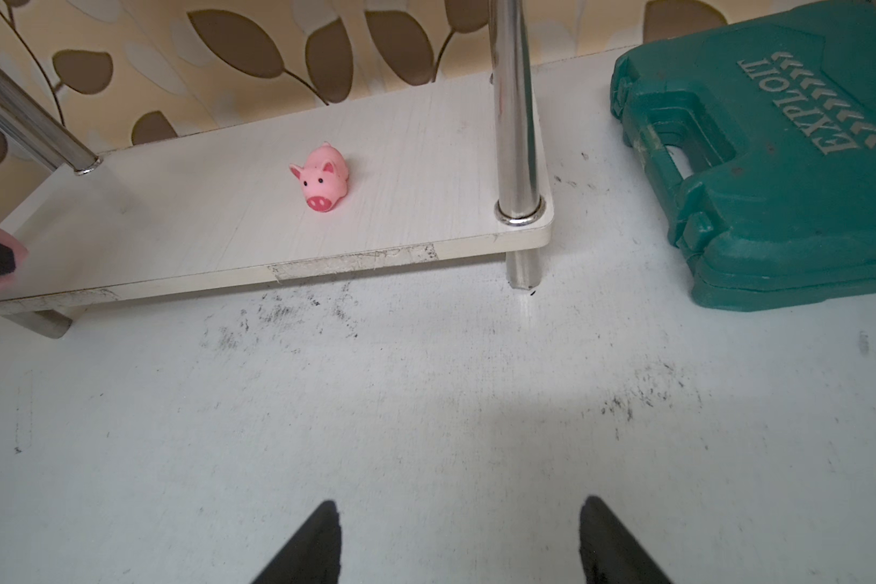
[request] Is the green tool case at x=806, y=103 left or right of the robot hand?
[reply] Right
[request] How much space is there between your fingertips and the rounded pink toy, in millimeters?
[reply] Approximately 244 millimetres
[request] Please estimate how far the green tool case lies ahead of the gripper tips along its pointing axis. Answer in millimeters.
[reply] Approximately 204 millimetres
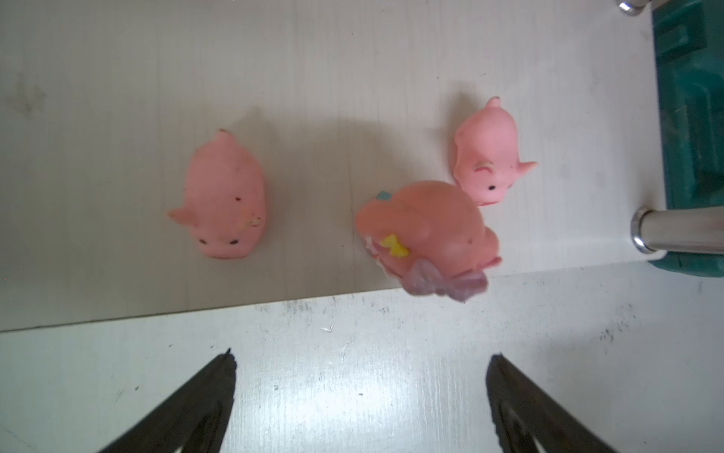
[request] Is the peach-pink toy at x=222, y=213 left or right of the robot hand?
[reply] Left
[request] Please estimate how far the peach-pink toy at x=222, y=213 lies ahead of the gripper tips along its pointing axis. Answer in millimeters.
[reply] Approximately 28 millimetres
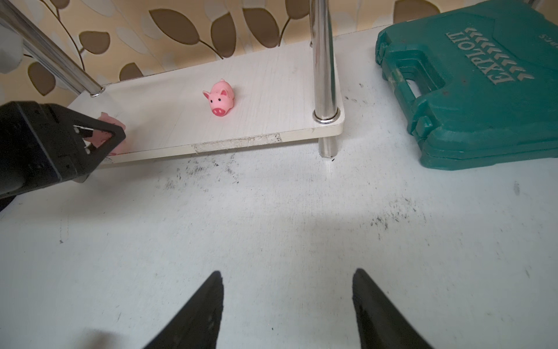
[request] Is the rounded pink toy at x=219, y=97 left or right of the robot hand?
[reply] Left
[request] Please estimate how far the rounded pink toy at x=219, y=97 lies ahead of the gripper tips along its pointing axis. Answer in millimeters.
[reply] Approximately 213 millimetres
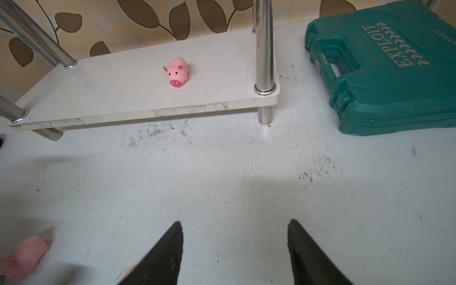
[request] Is the green tool case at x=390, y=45 left or right of the robot hand?
[reply] Right
[request] Please estimate how far the green tool case lies ahead of the gripper tips along its pointing axis. Answer in millimeters.
[reply] Approximately 209 millimetres
